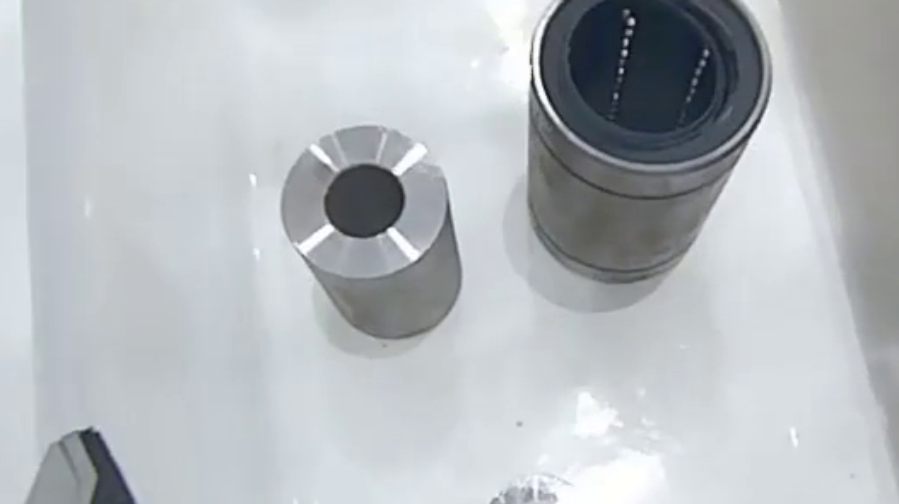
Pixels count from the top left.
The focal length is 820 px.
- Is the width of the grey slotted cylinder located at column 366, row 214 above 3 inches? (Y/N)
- N
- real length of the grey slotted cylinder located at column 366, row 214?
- about 2.1 inches
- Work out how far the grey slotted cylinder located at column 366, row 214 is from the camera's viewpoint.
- about 7.6 inches
